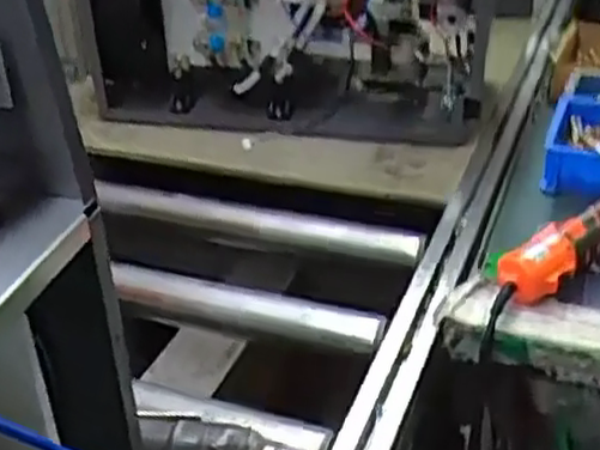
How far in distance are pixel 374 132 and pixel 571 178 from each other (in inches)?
12.11

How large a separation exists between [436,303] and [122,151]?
483mm

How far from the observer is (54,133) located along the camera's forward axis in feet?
1.332

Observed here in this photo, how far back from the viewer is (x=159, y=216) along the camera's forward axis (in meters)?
0.968

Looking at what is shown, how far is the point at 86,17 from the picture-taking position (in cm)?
116.5

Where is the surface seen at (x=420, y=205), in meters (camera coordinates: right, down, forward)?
(0.133, -0.022, 0.916)

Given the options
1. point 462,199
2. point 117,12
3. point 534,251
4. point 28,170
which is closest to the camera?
point 28,170

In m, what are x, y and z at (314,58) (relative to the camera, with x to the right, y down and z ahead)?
(0.019, -0.220, 1.100)

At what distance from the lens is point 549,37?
125.6 cm

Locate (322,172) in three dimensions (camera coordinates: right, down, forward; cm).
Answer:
(2.7, -6.2, 98.7)

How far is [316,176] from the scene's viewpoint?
0.986 metres

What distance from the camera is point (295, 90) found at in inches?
45.00

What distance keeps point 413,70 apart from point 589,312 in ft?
1.672

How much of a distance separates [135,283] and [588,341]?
0.423 meters

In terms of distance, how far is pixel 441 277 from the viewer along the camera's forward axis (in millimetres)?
778

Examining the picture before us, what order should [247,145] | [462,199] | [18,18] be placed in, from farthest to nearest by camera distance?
1. [247,145]
2. [462,199]
3. [18,18]

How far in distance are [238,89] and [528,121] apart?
378 millimetres

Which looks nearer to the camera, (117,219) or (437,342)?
(437,342)

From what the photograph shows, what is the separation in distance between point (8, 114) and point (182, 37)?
71.0cm

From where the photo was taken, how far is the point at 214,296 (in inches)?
31.53

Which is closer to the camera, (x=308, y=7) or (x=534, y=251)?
(x=534, y=251)

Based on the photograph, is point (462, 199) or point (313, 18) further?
point (313, 18)

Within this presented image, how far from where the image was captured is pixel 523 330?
683mm
